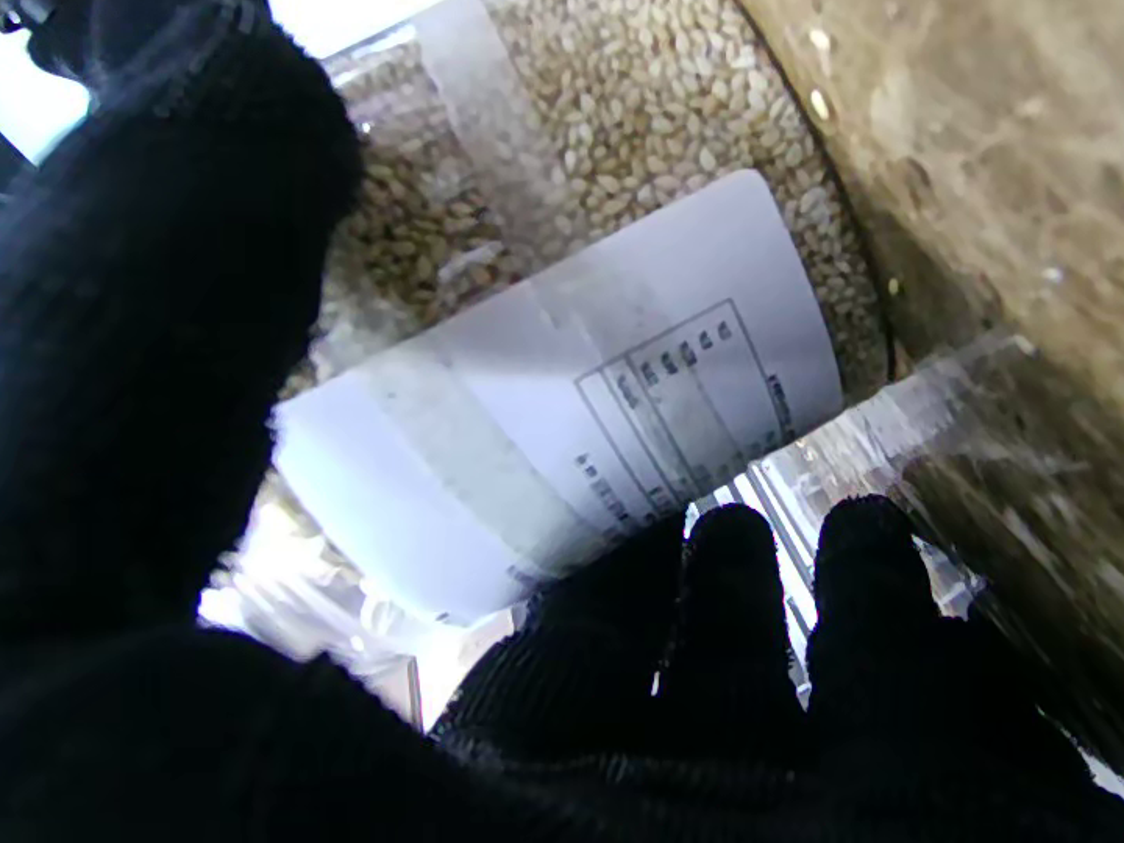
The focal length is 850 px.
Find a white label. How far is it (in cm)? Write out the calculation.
Position in the image: (597, 392)
Edge pixels: (332, 537), (810, 290)
Size in pixels = √((810 − 332)² + (537 − 290)²) = 538 px
Physical size ≈ 6.1 cm
Depth = focal length × physical size / size in pixels = 850 × 6.1 / 538 = 9.6 cm
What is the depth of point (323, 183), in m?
0.071
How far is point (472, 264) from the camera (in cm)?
9.1
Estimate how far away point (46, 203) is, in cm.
5.9
